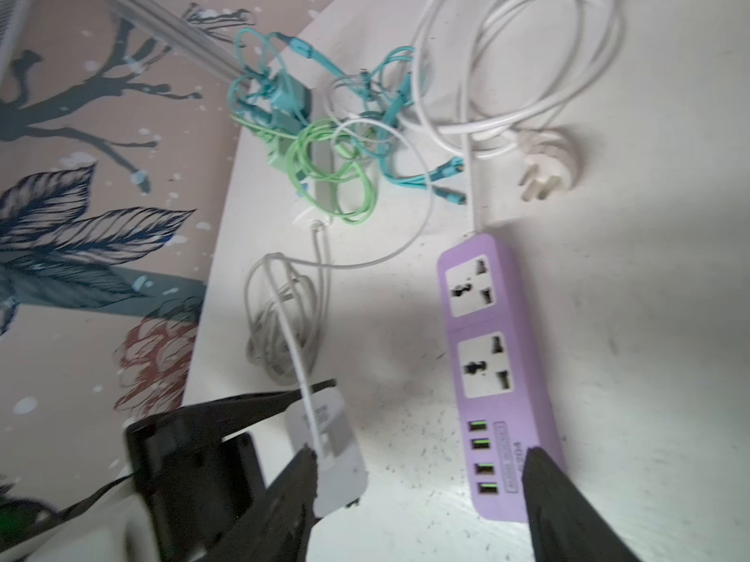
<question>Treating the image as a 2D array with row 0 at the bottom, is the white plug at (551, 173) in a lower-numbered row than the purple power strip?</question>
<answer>no</answer>
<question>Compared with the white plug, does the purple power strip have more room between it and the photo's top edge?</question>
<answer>yes</answer>
